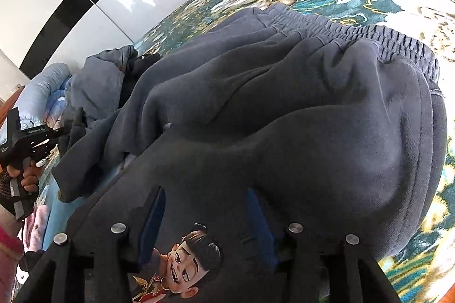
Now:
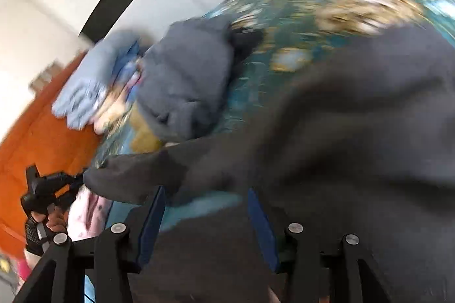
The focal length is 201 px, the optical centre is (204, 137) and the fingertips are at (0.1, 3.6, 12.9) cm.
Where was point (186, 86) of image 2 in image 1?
[89, 108]
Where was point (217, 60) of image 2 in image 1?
[112, 86]
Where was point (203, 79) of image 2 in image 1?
[101, 101]
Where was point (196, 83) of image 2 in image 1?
[96, 105]
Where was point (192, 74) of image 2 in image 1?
[96, 98]
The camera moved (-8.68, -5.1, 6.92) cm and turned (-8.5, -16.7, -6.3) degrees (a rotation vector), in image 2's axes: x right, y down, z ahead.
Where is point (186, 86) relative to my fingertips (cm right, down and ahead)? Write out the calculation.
In image 1: (89, 108)
Lens distortion: too large to triangulate
Depth ≈ 33.1 cm
Right of the camera ≈ -3.1 cm
Down from the camera ≈ -8.8 cm
Offset = (right, down, depth) - fingertips = (-3.1, -8.8, 33.1) - (0.1, 3.6, 12.9) = (-3.2, -12.4, 20.2) cm
Between the fingers? no
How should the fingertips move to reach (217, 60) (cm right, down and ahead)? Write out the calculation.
In image 1: (112, 86)
Lens distortion: too large to triangulate
Depth ≈ 33.2 cm
Right of the camera ≈ 2.2 cm
Down from the camera ≈ -13.5 cm
Offset = (right, down, depth) - fingertips = (2.2, -13.5, 33.2) - (0.1, 3.6, 12.9) = (2.1, -17.1, 20.3) cm
Between the fingers? no
